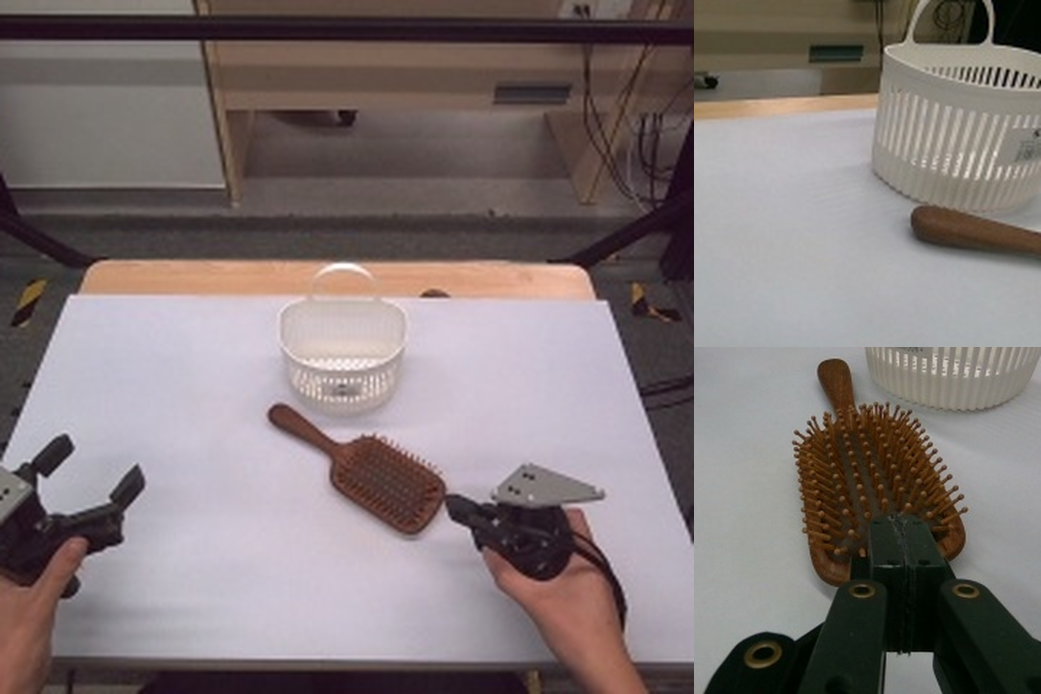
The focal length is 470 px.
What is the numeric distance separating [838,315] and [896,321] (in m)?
0.03

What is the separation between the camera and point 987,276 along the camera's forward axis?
11.96 inches

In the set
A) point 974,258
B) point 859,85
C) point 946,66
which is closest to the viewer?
point 974,258

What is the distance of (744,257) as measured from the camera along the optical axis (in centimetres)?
27.8

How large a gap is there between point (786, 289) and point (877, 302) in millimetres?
51

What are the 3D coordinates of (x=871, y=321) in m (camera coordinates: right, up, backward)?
(0.001, -0.077, -0.253)

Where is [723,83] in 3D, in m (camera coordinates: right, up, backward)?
(-0.687, 0.427, -2.160)

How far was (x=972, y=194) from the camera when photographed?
35.5 centimetres

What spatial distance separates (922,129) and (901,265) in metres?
0.10

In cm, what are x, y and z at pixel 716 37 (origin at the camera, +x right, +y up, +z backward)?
(-47.5, 42.7, -141.9)

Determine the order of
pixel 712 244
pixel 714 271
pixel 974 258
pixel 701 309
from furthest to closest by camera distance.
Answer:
pixel 974 258
pixel 712 244
pixel 714 271
pixel 701 309

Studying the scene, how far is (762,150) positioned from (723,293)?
17.3 centimetres

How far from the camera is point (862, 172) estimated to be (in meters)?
0.40

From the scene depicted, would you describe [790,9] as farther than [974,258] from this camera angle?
Yes

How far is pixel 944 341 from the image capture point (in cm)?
25.2

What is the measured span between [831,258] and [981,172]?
127 mm

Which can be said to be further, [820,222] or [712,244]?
[820,222]

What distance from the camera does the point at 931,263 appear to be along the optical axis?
30.5cm

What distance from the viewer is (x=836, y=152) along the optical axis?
41.8 centimetres

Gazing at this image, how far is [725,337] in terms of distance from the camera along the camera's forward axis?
22.5cm

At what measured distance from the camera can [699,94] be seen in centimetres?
202.7

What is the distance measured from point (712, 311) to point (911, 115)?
0.19 metres

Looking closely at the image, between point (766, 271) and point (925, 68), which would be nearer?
point (766, 271)
